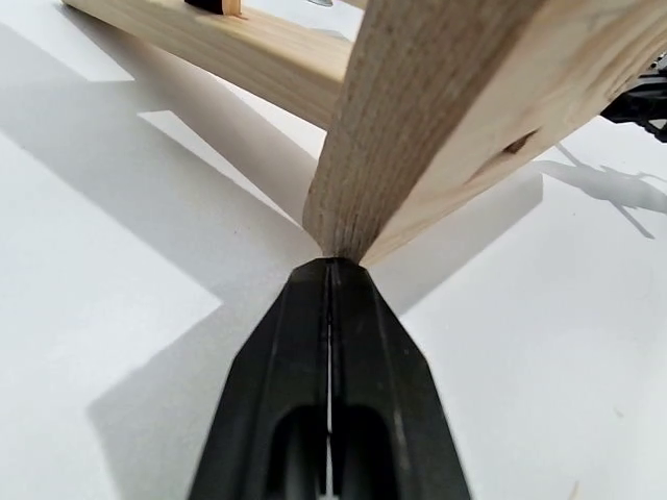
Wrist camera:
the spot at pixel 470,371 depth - 102 mm
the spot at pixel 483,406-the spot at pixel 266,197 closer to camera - the spot at pixel 483,406
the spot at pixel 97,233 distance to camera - 93 mm
